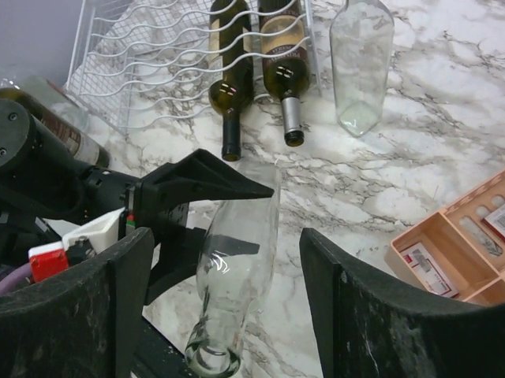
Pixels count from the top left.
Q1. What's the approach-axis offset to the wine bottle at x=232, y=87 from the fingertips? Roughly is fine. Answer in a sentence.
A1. That'd be 377 mm.

